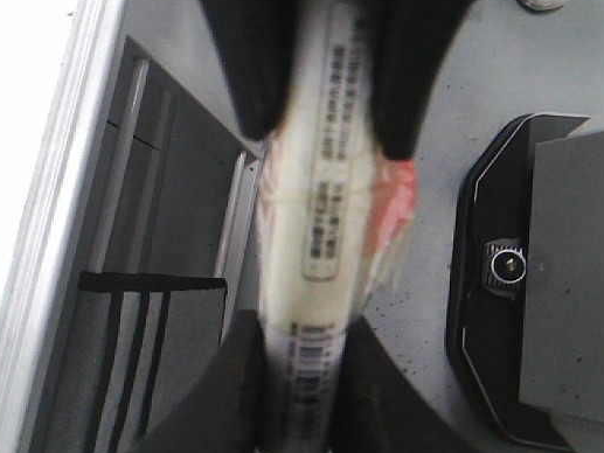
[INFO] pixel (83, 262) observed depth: 36.7 cm.
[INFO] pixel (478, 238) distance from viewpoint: 90.5 cm.
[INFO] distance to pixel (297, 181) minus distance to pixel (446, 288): -93.1 cm.
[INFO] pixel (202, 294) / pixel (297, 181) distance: 48.2 cm.
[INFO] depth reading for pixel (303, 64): 8.2 cm.
